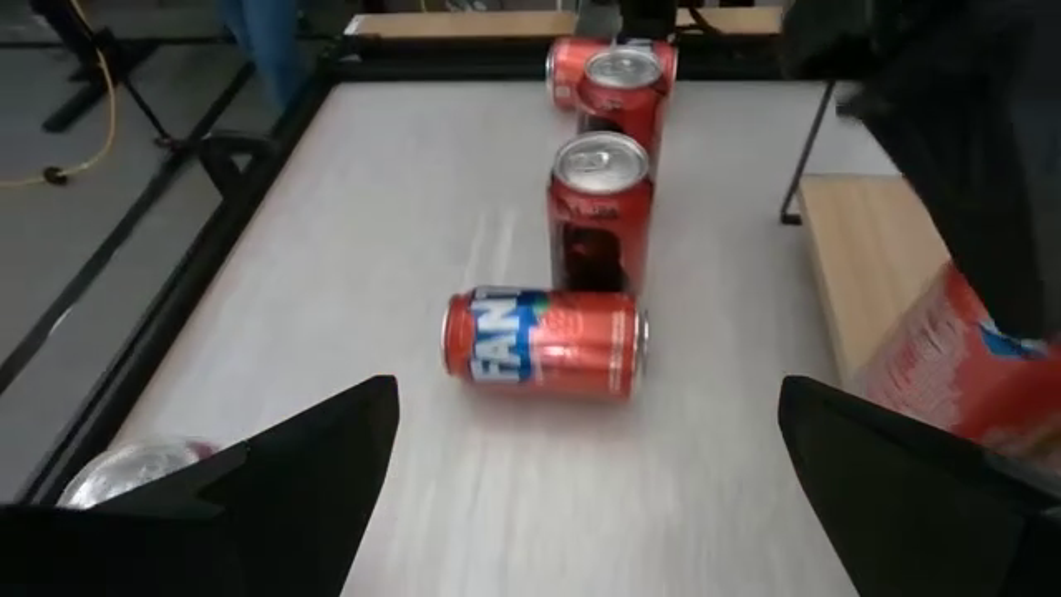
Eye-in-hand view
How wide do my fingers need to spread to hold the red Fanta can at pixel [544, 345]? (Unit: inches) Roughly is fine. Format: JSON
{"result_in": 2}
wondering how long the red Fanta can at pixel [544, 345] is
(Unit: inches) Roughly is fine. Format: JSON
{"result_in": 5}
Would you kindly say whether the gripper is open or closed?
It is open.
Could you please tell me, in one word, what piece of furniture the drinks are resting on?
Table
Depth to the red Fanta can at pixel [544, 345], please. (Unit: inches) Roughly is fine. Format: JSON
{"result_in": 12}
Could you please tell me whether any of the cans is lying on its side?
Yes, at least one is.
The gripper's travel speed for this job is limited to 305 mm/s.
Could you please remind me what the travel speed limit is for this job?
305 mm/s
